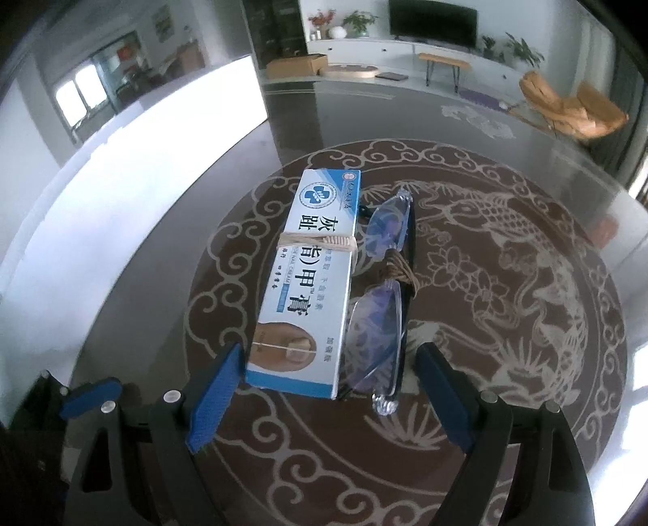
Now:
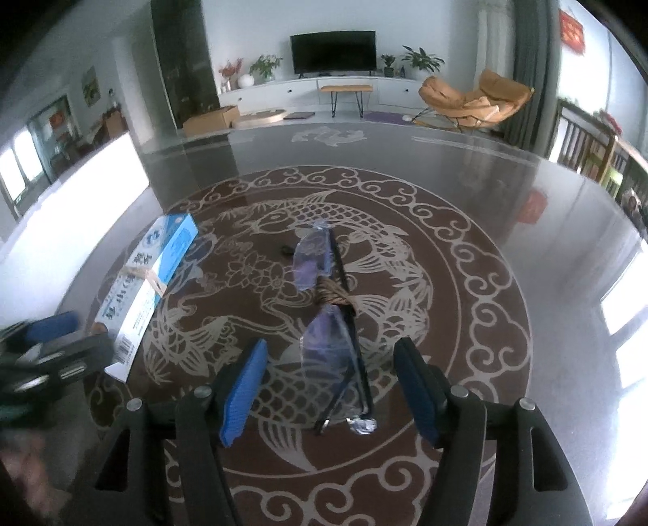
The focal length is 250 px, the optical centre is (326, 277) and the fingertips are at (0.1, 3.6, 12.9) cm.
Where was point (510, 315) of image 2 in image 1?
[620, 366]
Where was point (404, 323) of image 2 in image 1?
[571, 359]
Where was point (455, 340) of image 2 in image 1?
[593, 381]
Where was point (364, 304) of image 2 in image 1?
[550, 334]
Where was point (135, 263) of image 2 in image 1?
[305, 228]
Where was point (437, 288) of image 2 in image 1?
[590, 331]
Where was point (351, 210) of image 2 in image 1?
[532, 226]
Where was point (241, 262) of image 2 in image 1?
[444, 256]
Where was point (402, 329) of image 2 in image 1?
[570, 364]
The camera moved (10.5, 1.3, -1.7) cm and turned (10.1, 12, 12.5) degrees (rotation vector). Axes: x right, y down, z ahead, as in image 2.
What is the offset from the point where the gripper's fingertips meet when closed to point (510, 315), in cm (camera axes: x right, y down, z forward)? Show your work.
Match in image 1: (620, 366)
Lens distortion: too large to triangulate
Depth by eye ≈ 13.6 cm
Right of the camera ≈ 12.6 cm
Down from the camera ≈ 2.6 cm
From the fingertips = (right, down, depth) - fingertips = (12.6, 2.6, 13.6) - (0.1, 3.6, 12.9) = (12.5, -1.0, 0.7) cm
Between the fingers? no
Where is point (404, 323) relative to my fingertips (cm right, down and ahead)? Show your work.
Match in image 1: (571, 359)
Lens distortion: too large to triangulate
Depth by eye ≈ 14.0 cm
Right of the camera ≈ 4.5 cm
Down from the camera ≈ 2.7 cm
From the fingertips = (right, down, depth) - fingertips = (4.5, 2.7, 14.0) - (0.1, 3.6, 12.9) = (4.4, -0.9, 1.1) cm
Between the fingers? maybe
